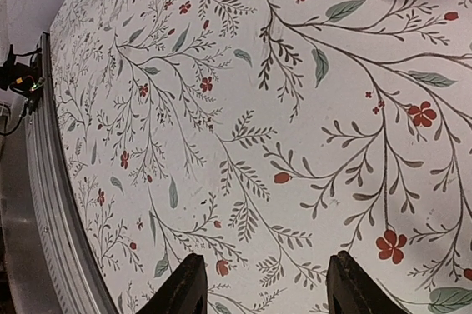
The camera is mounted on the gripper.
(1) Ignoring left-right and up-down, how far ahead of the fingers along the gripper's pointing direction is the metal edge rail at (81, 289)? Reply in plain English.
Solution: It's 9.0 cm.
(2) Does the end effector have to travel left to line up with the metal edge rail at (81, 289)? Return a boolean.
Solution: true
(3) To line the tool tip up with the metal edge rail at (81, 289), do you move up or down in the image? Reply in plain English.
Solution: Shift down, then it points at the metal edge rail at (81, 289).
